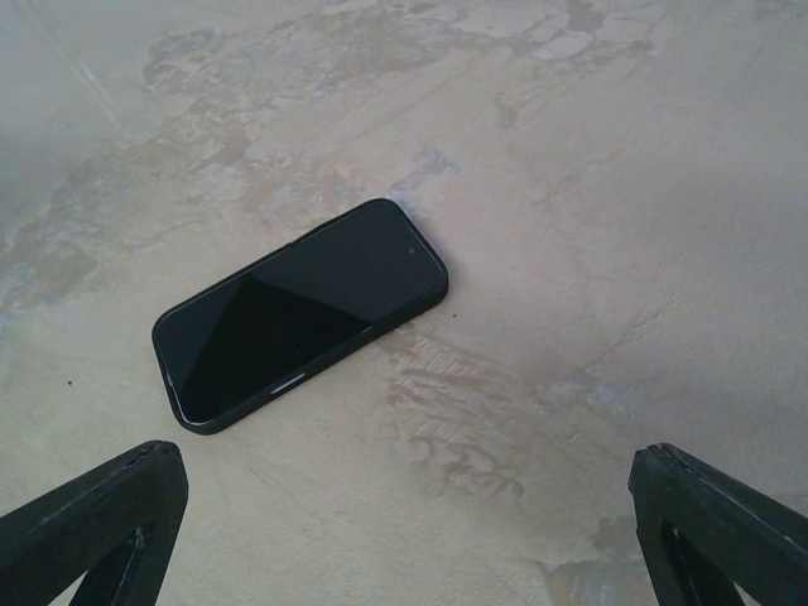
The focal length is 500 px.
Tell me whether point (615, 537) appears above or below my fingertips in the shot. Point (615, 537) appears below the fingertips in the shot.
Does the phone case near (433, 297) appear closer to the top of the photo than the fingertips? Yes.
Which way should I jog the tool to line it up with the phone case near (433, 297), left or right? Right, I think.
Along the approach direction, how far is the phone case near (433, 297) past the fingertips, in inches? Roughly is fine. Still 6 in.
